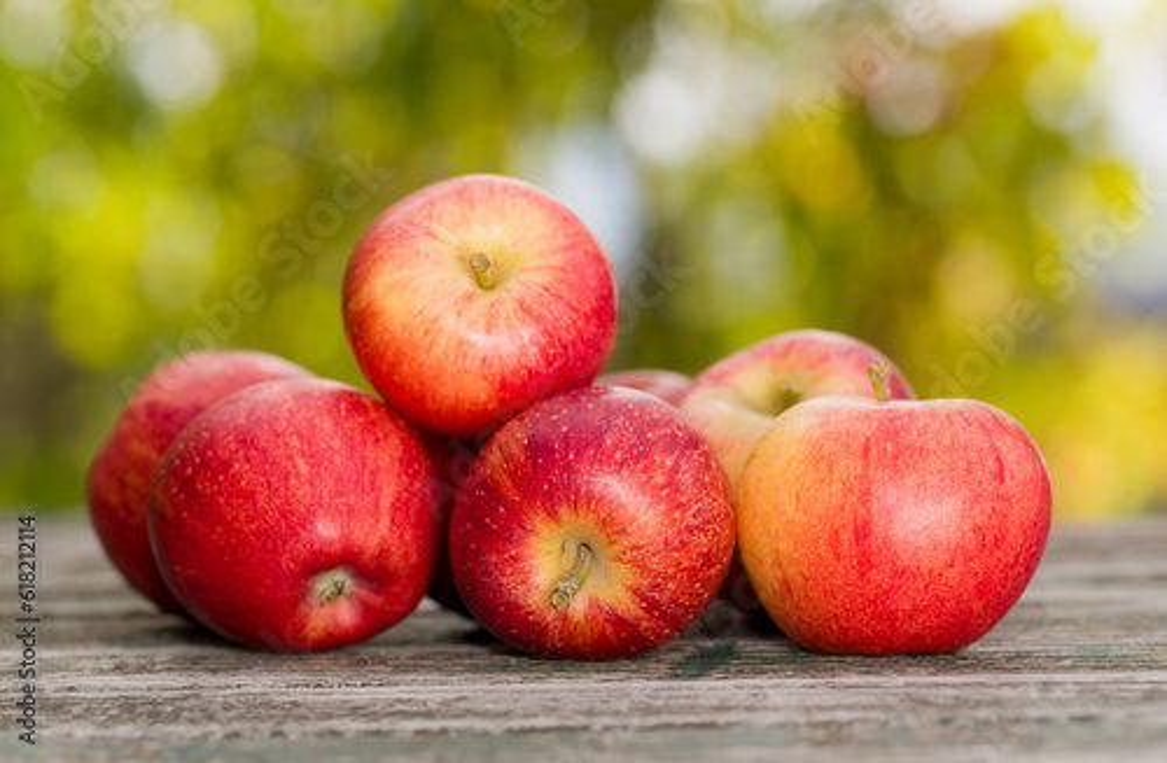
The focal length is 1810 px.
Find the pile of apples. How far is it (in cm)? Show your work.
Location: (558, 470)
Edges: (110, 435), (1049, 505)
Size in pixels = √((1049 - 110)² + (505 - 435)²) = 942 px
Real size ≈ 23.2 cm
Depth = focal length × real size / size in pixels = 1810 × 23.2 / 942 = 44.6 cm
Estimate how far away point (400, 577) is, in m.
0.456
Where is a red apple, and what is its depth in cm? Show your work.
Location: (892, 521)
Edges: (741, 537), (1049, 505)
Size in pixels = √((1049 - 741)² + (537 - 505)²) = 310 px
Real size ≈ 7.4 cm
Depth = focal length × real size / size in pixels = 1810 × 7.4 / 310 = 43.2 cm
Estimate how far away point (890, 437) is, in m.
0.437
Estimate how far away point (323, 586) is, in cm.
45.2
